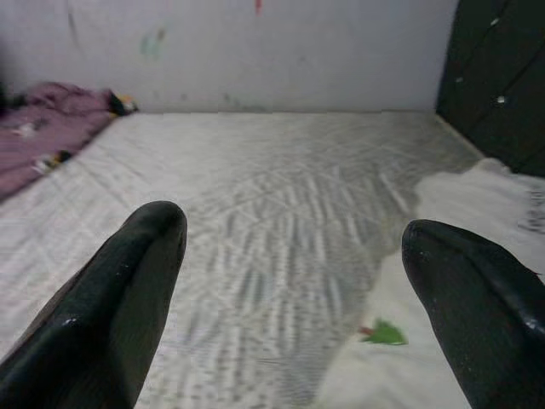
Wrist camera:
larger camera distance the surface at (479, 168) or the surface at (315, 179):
the surface at (315, 179)
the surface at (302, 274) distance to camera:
62 centimeters
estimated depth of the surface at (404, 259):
10 centimeters
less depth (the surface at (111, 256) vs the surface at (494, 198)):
the surface at (111, 256)
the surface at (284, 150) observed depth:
108 centimeters
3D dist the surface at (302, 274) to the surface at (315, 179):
36 centimeters
